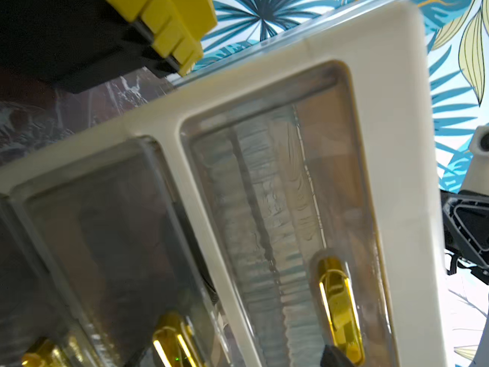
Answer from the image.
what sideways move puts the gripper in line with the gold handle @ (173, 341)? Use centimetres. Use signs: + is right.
-2.7

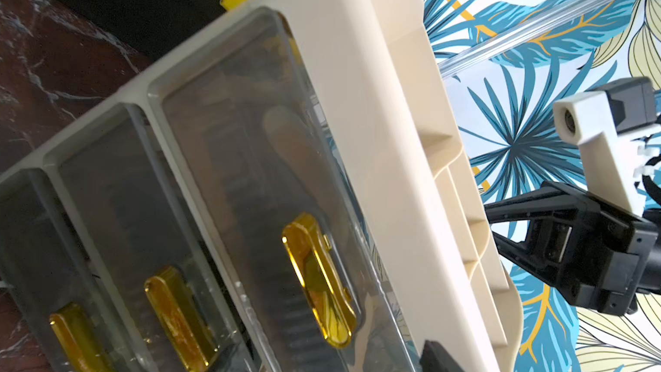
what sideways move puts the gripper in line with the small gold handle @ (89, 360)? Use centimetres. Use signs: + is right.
-12.8

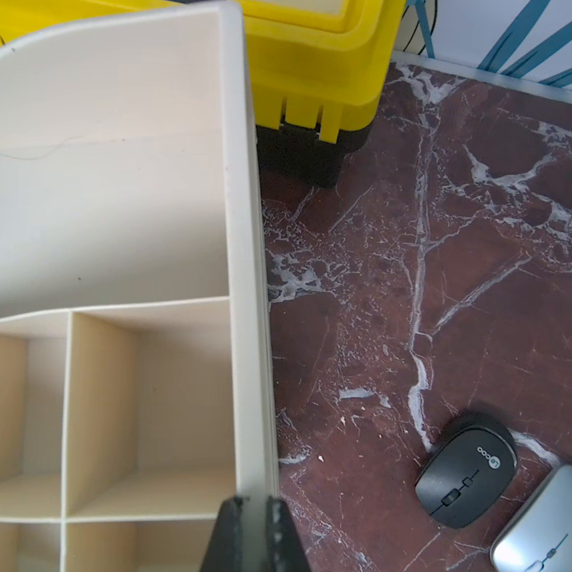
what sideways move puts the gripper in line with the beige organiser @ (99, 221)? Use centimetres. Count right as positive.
-6.8

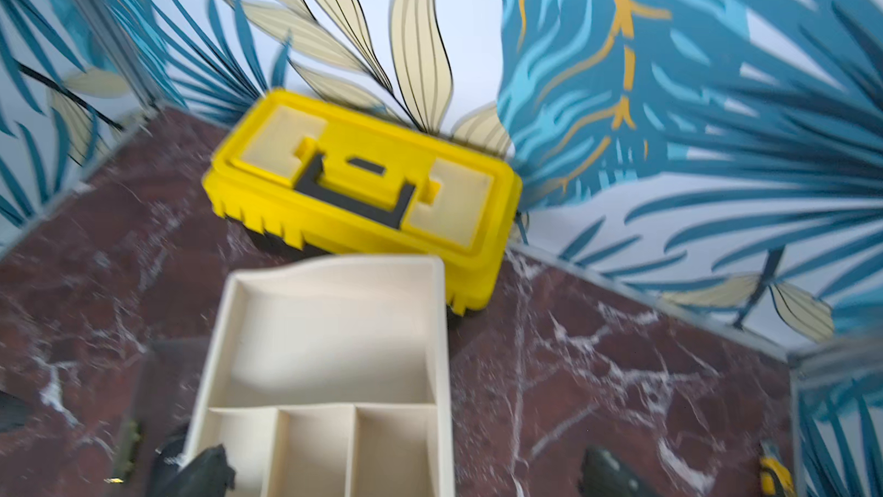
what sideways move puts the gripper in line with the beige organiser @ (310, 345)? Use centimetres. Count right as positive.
-7.1

